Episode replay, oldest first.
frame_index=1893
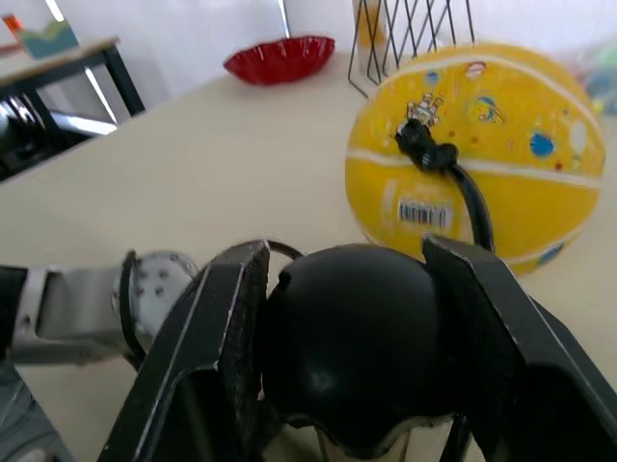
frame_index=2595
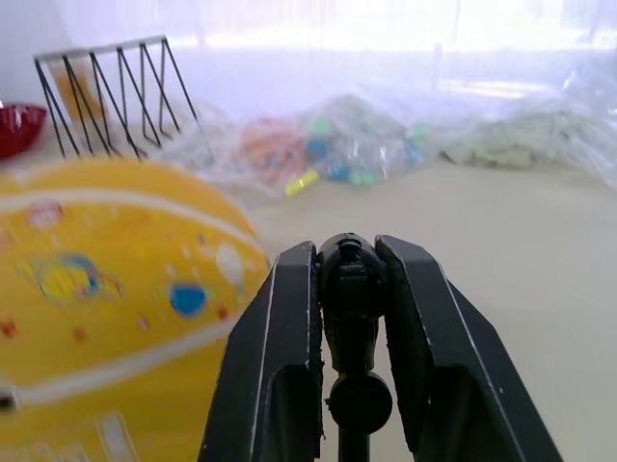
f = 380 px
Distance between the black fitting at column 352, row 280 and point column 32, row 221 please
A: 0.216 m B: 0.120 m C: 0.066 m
B

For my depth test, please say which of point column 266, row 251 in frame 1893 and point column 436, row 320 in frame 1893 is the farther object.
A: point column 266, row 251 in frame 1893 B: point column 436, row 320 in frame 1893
A

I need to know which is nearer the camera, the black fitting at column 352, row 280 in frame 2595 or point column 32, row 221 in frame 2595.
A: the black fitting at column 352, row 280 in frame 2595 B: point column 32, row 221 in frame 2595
A

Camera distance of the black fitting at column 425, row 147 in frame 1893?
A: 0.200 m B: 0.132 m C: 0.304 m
A

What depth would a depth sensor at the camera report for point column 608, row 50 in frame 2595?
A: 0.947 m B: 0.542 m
B

